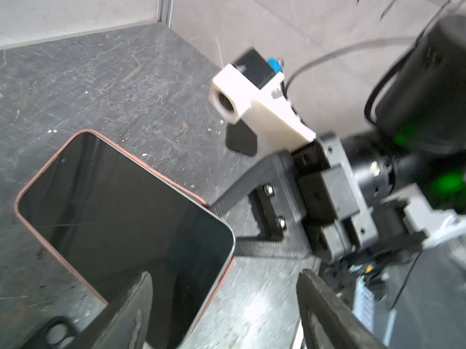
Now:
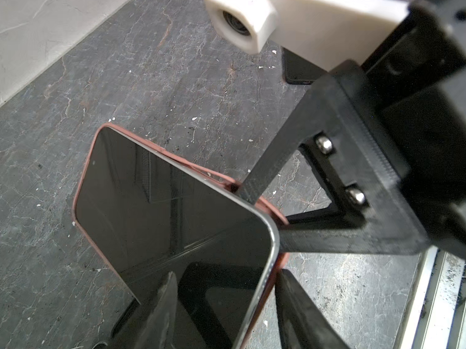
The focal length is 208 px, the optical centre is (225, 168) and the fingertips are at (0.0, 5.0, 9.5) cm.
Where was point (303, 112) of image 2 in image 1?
[260, 169]
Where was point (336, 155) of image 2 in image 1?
[274, 197]
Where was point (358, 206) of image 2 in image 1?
[280, 229]
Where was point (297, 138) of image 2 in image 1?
[255, 183]
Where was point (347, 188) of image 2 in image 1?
[276, 217]
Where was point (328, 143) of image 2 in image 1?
[271, 190]
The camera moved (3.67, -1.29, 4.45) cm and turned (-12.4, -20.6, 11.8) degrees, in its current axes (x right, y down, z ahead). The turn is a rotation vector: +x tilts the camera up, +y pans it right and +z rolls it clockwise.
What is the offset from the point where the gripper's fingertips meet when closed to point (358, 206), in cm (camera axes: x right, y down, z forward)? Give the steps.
In image 1: (280, 229)
Lens distortion: small, but non-square pixels can throw off triangulation
Estimated depth ≈ 7.7 cm
Right of the camera = (x - centre x) * depth / focal length = (358 - 225) * 7.7 / 208 = 4.9 cm
Down from the camera = (y - centre y) * depth / focal length = (206 - 168) * 7.7 / 208 = 1.4 cm
From the fingertips = (right, down, depth) - fingertips = (4.9, 1.4, 7.7) - (0.0, 5.0, 9.5) = (4.9, -3.6, -1.8) cm
Would the fingertips close on that exact spot? no
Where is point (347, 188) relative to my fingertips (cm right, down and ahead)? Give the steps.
In image 1: (276, 217)
Lens distortion: small, but non-square pixels can throw off triangulation
Estimated depth ≈ 7.8 cm
Right of the camera = (x - centre x) * depth / focal length = (347 - 225) * 7.8 / 208 = 4.6 cm
Down from the camera = (y - centre y) * depth / focal length = (188 - 168) * 7.8 / 208 = 0.8 cm
From the fingertips = (right, down, depth) - fingertips = (4.6, 0.8, 7.8) - (0.0, 5.0, 9.5) = (4.6, -4.2, -1.7) cm
Would the fingertips close on that exact spot? no
